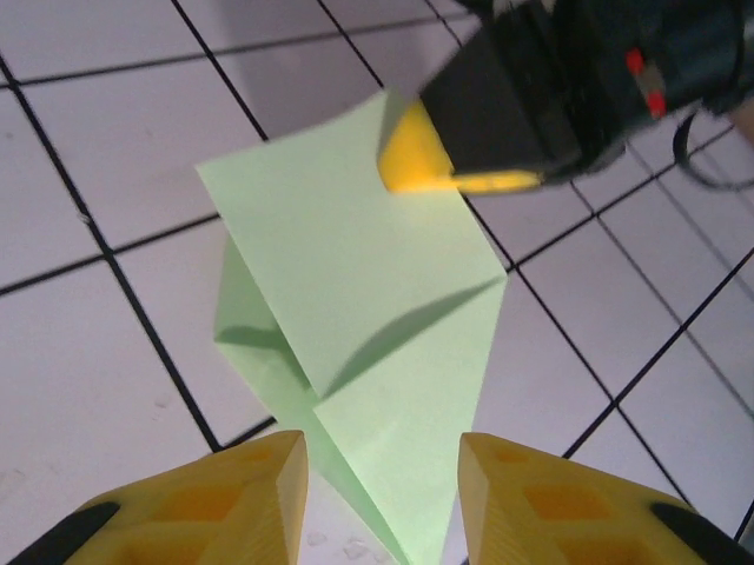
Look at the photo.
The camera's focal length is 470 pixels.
What is the forward (approach-axis) distance from the jaw tips to the paper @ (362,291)?
10.3 cm.
Is the closest approach of the TCP's axis to the paper within 4.2 cm? Yes or no?
Yes.
